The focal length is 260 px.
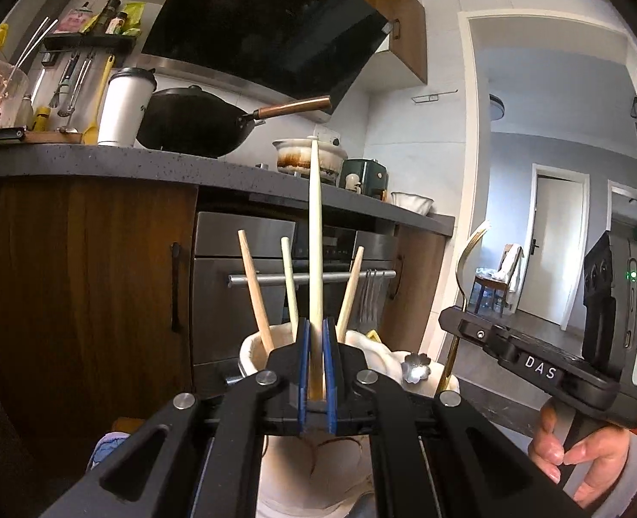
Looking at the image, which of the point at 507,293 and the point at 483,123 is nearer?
the point at 483,123

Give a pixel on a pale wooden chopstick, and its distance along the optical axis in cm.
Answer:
[315,238], 16.0 cm

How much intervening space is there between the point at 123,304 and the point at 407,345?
1.051m

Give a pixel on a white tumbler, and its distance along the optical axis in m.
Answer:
[124, 106], 0.264 m

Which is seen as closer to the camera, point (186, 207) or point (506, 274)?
point (186, 207)

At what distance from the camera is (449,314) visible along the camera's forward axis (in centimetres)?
17.9

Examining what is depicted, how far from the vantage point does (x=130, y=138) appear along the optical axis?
0.298 metres

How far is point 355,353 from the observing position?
96 millimetres

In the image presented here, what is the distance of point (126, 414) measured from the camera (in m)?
0.341

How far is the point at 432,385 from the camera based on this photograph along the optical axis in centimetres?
18.0

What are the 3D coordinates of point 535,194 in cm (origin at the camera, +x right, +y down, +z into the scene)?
(294.2, -88.1, 258.7)

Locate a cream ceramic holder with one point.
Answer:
[253, 354]

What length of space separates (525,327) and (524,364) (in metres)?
3.268

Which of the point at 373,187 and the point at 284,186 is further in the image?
the point at 373,187

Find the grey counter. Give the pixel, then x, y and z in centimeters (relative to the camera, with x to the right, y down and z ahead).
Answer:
(102, 164), at (-29.2, -13.0, 25.1)

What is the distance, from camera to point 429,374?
0.620ft

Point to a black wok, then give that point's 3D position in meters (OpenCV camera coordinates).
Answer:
[197, 119], at (-0.273, -0.319, 0.494)

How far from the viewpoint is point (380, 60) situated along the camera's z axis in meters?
0.988

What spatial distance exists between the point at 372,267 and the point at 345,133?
913 mm

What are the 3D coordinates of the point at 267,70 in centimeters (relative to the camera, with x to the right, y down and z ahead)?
(-19.8, -75.7, 84.3)

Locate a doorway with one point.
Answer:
(552,238)

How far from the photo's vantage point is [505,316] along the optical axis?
265.2cm

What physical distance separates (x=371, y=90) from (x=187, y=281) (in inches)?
59.45
